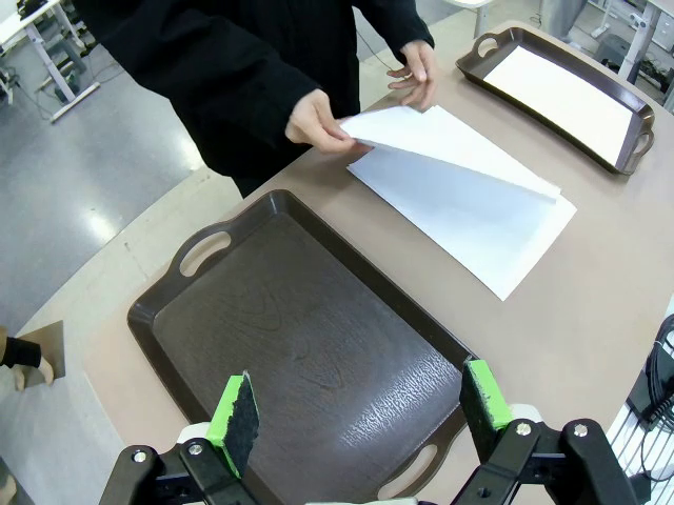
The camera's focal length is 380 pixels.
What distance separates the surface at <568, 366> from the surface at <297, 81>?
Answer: 20 inches.
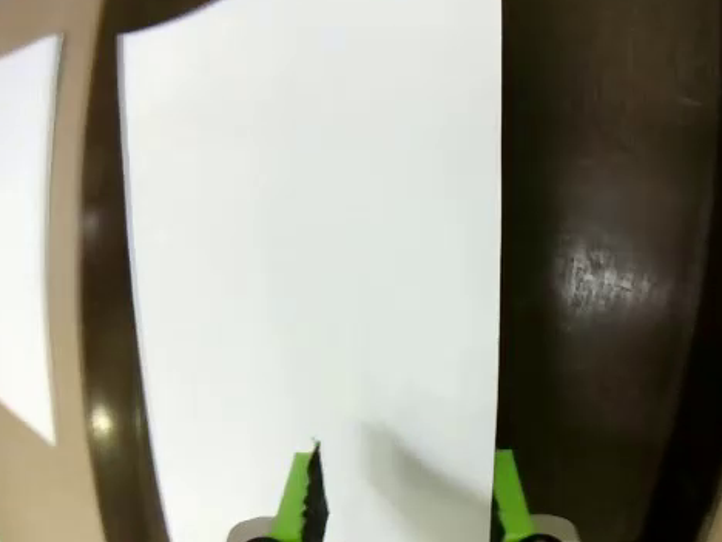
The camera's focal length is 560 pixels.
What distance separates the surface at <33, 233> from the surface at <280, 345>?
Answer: 10 inches.
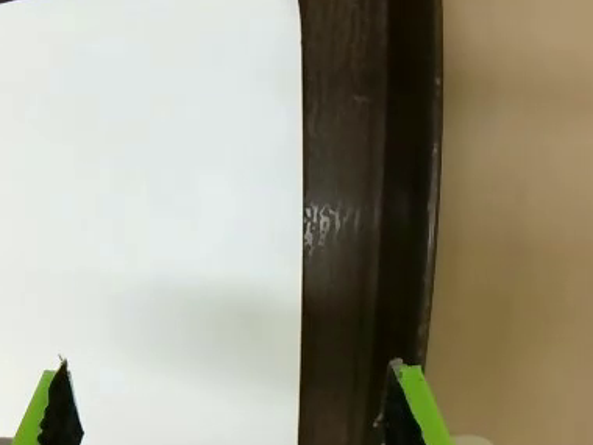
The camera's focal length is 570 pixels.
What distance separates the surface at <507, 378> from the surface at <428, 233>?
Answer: 3 inches.
